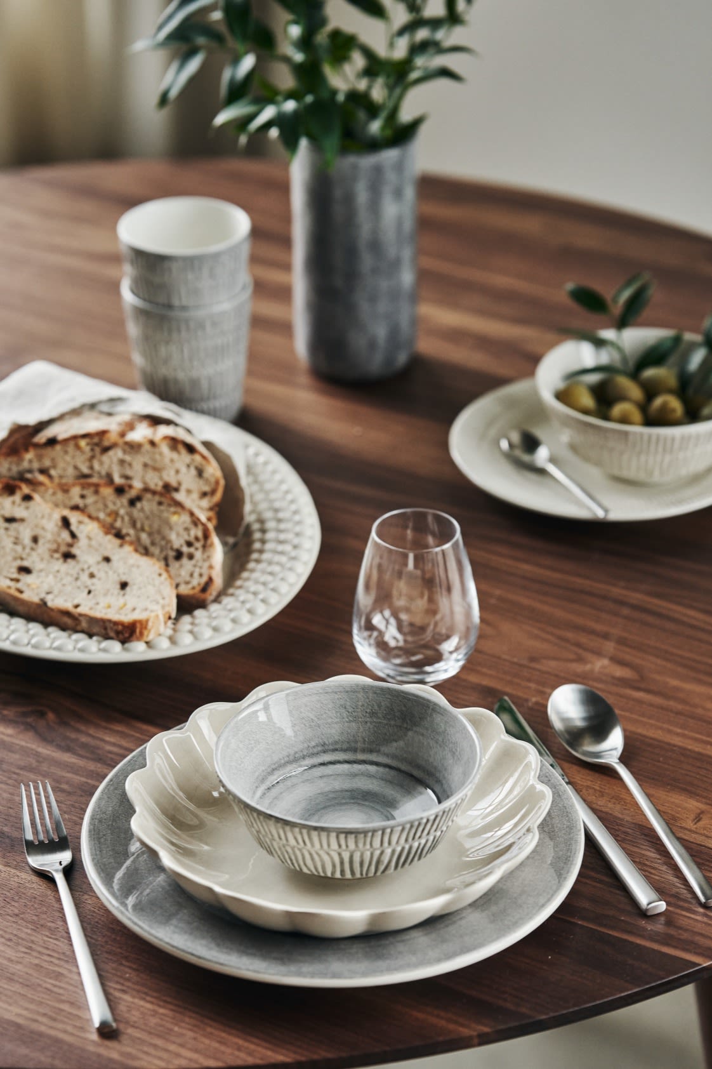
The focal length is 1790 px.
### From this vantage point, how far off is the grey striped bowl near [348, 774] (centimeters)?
Close to 100.2 centimeters.

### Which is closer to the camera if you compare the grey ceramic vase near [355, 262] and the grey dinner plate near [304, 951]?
The grey dinner plate is nearer the lens.

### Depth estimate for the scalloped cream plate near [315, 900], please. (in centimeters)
Looks like 94.6 centimeters.

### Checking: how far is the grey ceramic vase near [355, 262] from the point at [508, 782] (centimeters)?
The distance is about 64.2 centimeters.

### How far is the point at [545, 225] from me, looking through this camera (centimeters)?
193.0 centimeters, roughly.

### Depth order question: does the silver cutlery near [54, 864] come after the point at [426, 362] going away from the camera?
No

